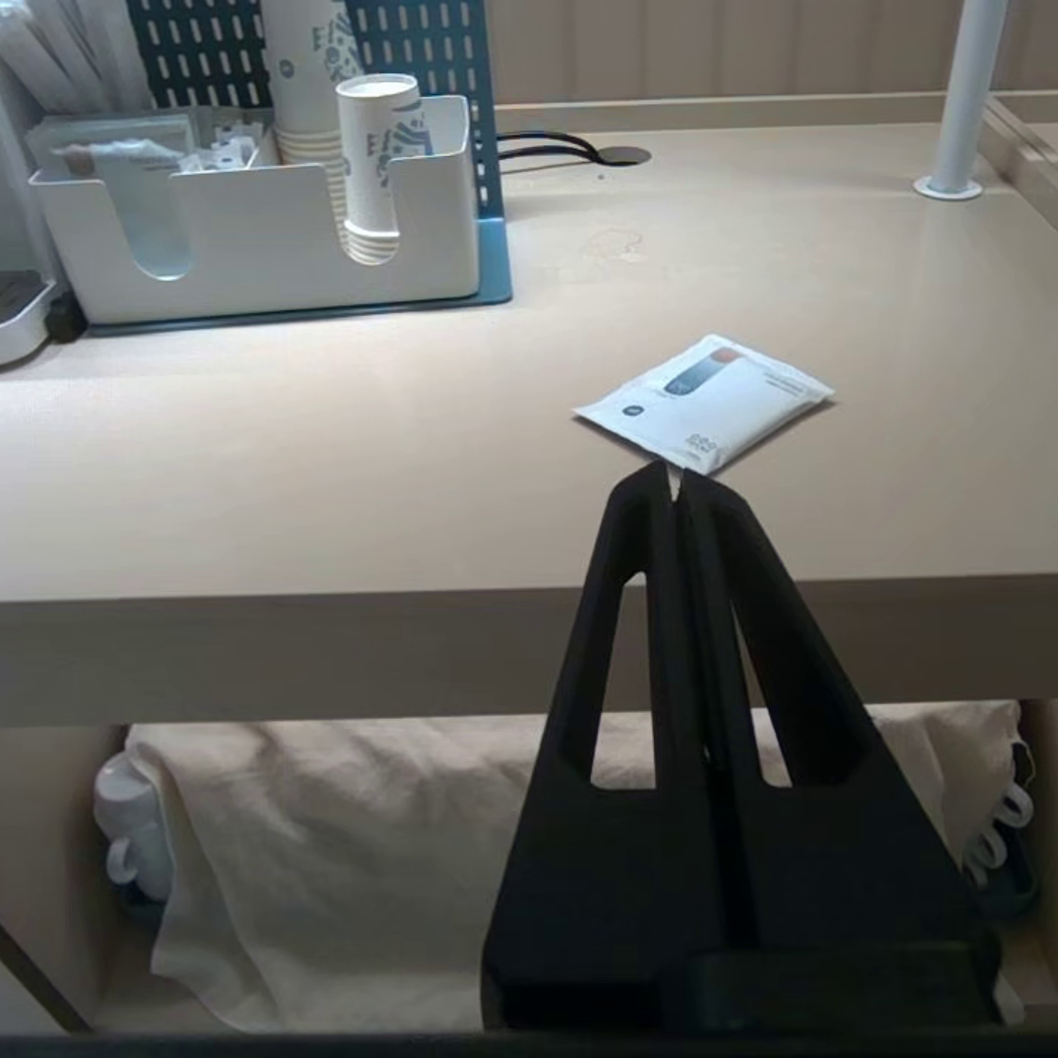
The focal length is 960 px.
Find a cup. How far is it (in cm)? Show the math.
Pixel: (378, 100)
Edges: (380, 74), (395, 234)
Size in pixels = √((395 − 380)² + (234 − 74)²) = 161 px
Real size ≈ 10.0 cm
Distance = focal length × real size / size in pixels = 960 × 10.0 / 161 = 59.6 cm
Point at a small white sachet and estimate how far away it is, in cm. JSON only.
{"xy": [725, 394], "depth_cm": 56.7}
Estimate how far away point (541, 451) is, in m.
0.539
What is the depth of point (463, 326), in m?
0.658
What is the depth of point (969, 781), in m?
0.755
